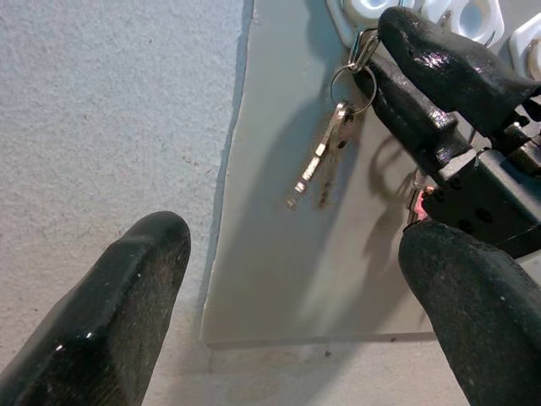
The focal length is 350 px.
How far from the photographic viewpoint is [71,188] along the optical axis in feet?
0.522

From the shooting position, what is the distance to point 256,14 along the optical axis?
0.498 ft

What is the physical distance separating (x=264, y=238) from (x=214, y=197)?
37mm

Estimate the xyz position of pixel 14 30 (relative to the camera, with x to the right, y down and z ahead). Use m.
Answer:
(-0.099, -0.066, 0.132)

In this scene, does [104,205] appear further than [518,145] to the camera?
Yes

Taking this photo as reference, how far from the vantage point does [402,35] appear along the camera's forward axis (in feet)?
0.455

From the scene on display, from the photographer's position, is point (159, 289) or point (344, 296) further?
point (344, 296)

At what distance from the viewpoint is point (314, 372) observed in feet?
0.820

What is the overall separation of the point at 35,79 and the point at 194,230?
0.313 feet

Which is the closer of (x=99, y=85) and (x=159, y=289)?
(x=159, y=289)

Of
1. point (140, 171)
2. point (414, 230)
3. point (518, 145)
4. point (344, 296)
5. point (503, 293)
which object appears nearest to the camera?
point (503, 293)

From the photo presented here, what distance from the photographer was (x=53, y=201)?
0.159 m

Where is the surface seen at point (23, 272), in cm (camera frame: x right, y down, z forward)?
(-12.1, 3.4, 16.6)

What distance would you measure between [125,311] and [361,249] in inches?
6.89

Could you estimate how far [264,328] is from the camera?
220mm

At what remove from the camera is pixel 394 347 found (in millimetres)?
265

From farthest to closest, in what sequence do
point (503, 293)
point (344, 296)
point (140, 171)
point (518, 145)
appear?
point (344, 296), point (140, 171), point (518, 145), point (503, 293)

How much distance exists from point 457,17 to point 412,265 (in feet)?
0.458

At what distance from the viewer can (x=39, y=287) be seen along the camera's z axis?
0.171 metres

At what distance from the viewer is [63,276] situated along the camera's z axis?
17.2 centimetres

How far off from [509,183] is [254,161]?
0.109m

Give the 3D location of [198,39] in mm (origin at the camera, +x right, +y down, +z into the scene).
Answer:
(-33, -72, 151)
